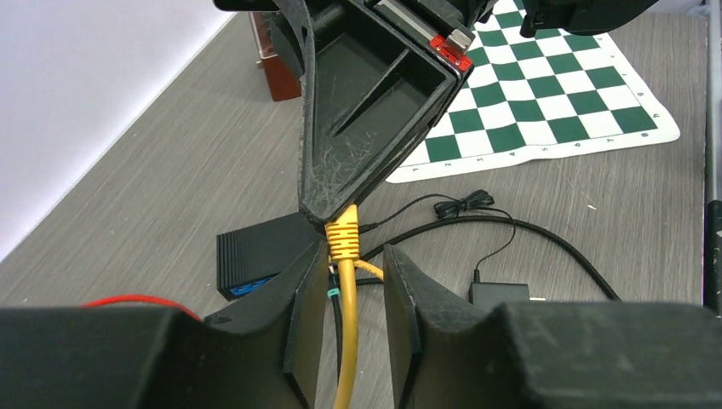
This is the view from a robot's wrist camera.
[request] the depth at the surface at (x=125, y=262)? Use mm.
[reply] approximately 417 mm
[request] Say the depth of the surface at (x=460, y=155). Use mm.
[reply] approximately 432 mm
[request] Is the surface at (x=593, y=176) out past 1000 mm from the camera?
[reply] no
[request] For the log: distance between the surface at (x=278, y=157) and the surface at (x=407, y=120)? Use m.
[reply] approximately 0.339 m
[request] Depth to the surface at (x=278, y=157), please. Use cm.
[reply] approximately 46.8 cm
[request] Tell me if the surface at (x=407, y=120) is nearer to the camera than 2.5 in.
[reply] no
